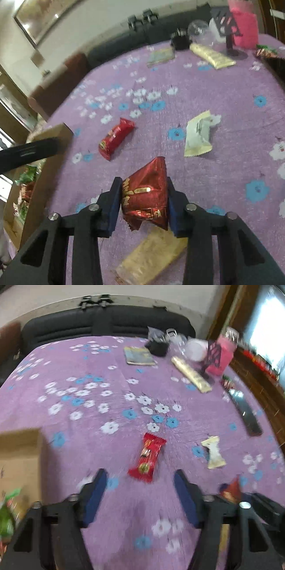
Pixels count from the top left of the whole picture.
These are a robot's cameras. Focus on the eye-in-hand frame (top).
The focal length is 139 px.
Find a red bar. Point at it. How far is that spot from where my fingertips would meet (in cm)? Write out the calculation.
Where the fingertips would meet: at (144, 182), depth ~ 12.9 cm
Red bar: at (115, 139), depth ~ 19.2 cm
Forward = object depth - fingertip depth = 19.2 - 12.9 = 6.3 cm
Right of the fingertips ~ -3.9 cm
Down from the fingertips ~ -4.4 cm
Straight-line distance = sqrt(forward**2 + right**2 + down**2) = sqrt(6.3**2 + (-3.9)**2 + (-4.4)**2) = 8.6 cm
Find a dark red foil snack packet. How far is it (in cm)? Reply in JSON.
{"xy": [147, 195], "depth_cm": 9.1}
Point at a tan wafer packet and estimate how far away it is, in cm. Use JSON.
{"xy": [153, 255], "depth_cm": 9.0}
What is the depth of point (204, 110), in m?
0.172
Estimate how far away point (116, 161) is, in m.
0.187
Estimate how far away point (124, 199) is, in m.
0.096
